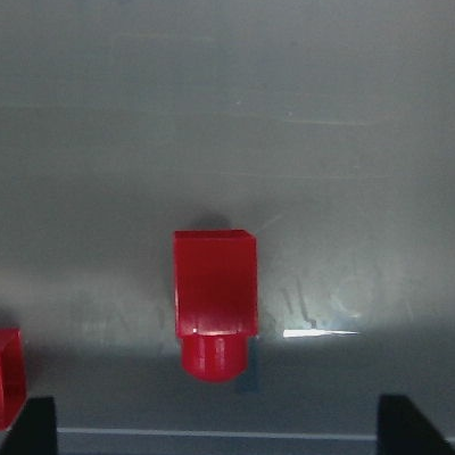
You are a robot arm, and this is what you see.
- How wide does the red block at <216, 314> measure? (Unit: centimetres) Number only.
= 3.0
